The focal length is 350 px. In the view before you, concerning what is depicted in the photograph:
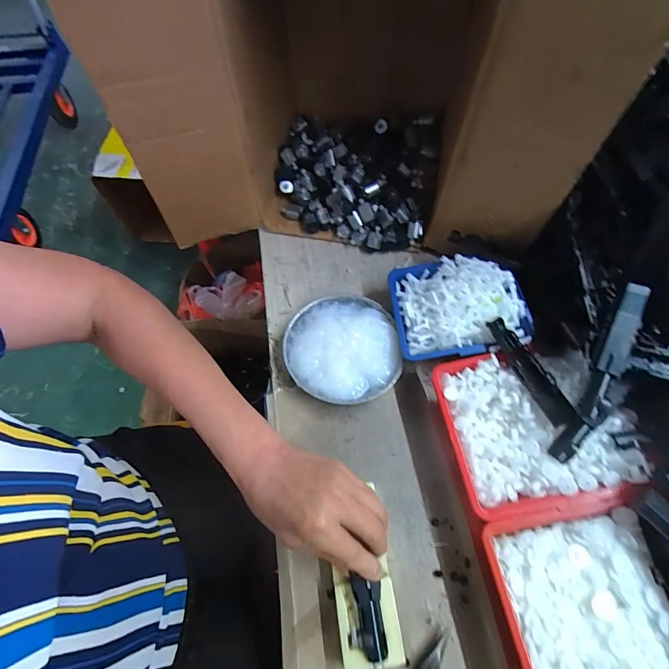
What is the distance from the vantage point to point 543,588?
26.9 cm

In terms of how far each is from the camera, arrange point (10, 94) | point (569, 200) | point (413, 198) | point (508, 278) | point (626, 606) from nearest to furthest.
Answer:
point (626, 606)
point (569, 200)
point (508, 278)
point (413, 198)
point (10, 94)

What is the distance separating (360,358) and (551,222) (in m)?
0.246

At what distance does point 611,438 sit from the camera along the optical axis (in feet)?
0.952

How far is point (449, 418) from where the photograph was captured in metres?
0.332

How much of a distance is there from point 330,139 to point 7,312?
42.3 centimetres

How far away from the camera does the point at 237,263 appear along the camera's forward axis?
3.388ft

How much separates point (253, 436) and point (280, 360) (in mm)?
137

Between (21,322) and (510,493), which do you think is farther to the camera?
(510,493)

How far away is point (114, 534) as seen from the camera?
0.289 metres

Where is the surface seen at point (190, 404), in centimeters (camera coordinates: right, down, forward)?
(-12.1, 6.0, 29.6)

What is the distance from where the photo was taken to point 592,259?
1.073ft

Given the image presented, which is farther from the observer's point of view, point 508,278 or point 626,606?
point 508,278

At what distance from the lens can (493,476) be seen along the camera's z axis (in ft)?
0.994

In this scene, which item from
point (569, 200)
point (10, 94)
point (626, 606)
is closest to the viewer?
point (626, 606)

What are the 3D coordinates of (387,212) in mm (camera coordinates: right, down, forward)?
(71, -161, 468)

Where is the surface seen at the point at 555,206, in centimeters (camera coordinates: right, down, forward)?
(22.6, -13.0, 35.6)

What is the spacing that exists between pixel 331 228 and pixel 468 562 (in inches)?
16.63

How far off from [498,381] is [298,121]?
0.456 metres

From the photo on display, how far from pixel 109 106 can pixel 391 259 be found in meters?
0.341

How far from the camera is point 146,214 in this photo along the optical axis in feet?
4.126

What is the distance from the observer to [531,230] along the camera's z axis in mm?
384

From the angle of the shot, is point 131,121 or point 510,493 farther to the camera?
point 131,121
